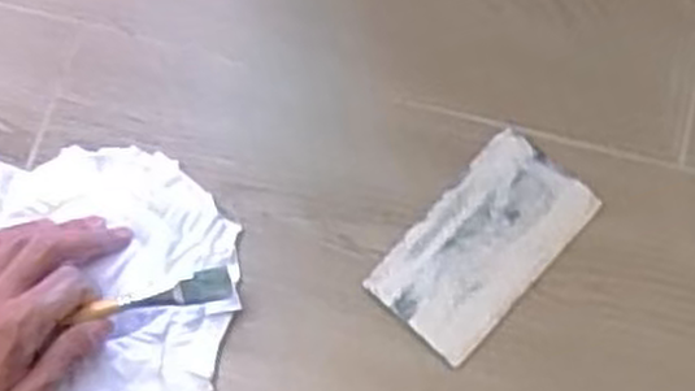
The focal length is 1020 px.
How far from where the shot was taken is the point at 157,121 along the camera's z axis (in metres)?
0.63

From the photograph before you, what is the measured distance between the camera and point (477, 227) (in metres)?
0.60

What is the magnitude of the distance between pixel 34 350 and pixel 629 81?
1.274ft

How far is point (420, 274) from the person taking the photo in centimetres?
59.8

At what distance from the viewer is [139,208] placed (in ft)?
1.99

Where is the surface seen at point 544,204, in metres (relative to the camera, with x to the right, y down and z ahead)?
(0.118, 0.006, 0.610)

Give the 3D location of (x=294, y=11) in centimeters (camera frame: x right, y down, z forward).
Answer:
(-3.4, -11.7, 64.7)

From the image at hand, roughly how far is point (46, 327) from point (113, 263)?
0.06 m

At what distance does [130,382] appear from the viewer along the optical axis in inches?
22.83

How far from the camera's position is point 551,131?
2.057ft

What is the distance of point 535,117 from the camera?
630mm

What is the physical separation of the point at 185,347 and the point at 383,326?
117mm

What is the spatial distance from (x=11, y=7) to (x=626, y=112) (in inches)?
15.50

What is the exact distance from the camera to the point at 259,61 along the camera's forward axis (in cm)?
64.2

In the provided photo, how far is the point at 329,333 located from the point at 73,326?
14.6 cm

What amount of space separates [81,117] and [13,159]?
0.05 metres

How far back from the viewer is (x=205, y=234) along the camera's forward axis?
609 mm

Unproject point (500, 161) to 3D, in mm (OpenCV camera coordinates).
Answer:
(93, -20, 618)
